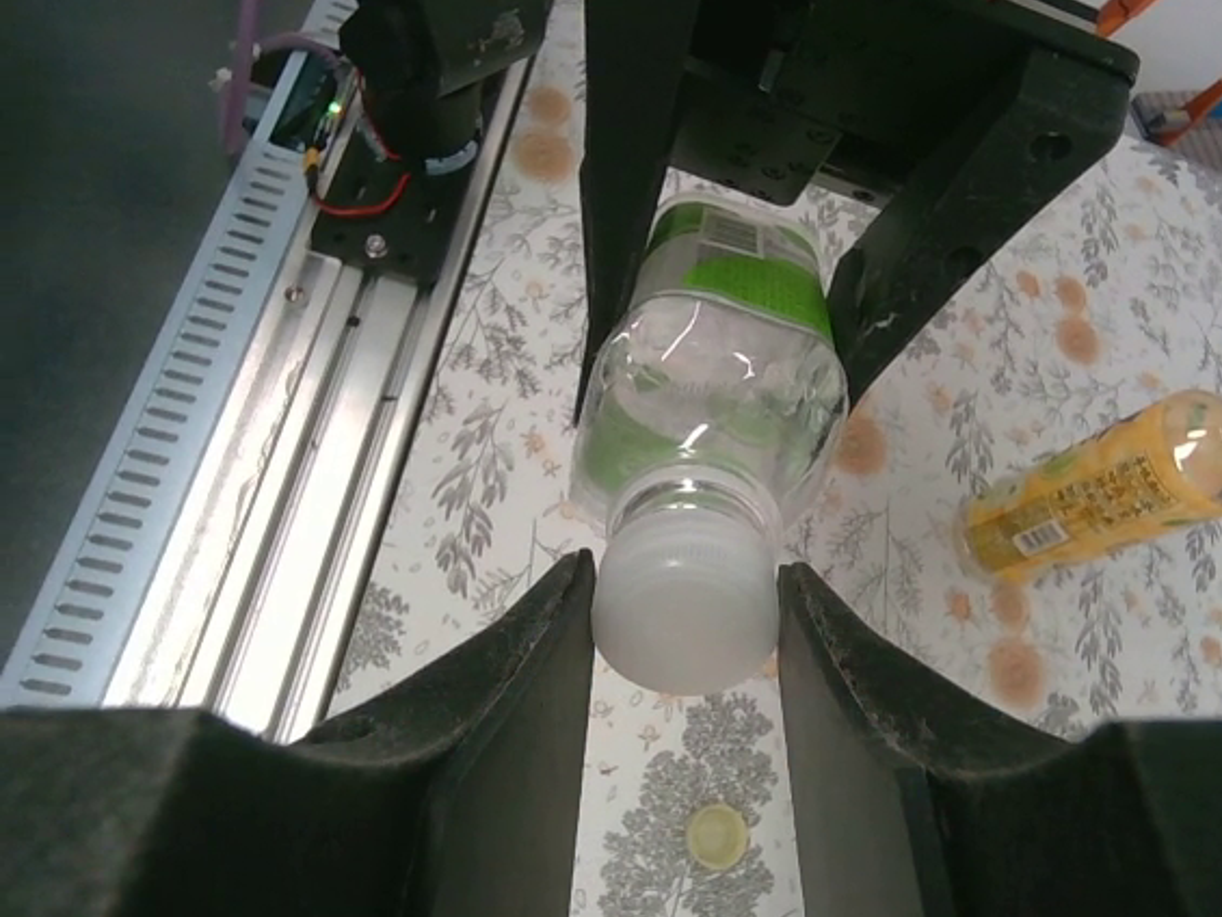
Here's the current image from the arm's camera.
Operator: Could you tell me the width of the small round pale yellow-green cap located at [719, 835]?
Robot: 32 mm
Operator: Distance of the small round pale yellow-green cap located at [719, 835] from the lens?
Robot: 435 mm
